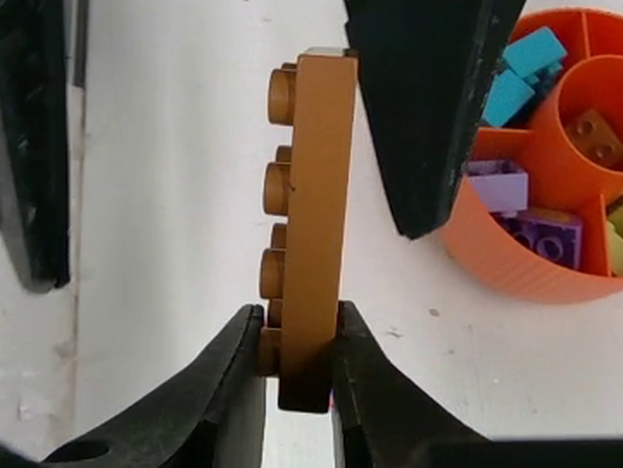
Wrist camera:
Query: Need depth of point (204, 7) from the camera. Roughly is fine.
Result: roughly 0.45 metres
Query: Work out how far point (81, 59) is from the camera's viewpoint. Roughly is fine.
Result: roughly 0.44 metres
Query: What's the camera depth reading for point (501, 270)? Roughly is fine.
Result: roughly 0.35 metres
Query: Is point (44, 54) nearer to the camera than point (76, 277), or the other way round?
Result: point (44, 54)
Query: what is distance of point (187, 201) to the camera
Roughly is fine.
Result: roughly 0.42 metres
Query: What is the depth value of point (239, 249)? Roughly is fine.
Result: roughly 0.41 metres
